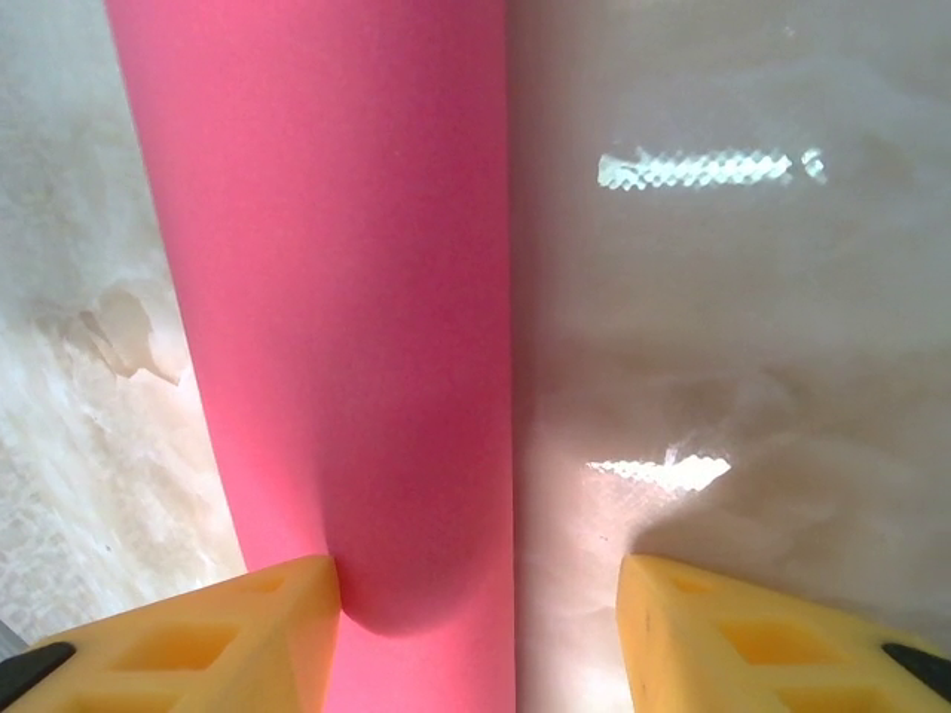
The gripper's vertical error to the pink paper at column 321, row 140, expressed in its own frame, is 66 mm up.
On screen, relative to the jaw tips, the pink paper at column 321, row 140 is higher.
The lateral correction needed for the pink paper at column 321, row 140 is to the left.
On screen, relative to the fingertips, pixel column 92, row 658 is lower.
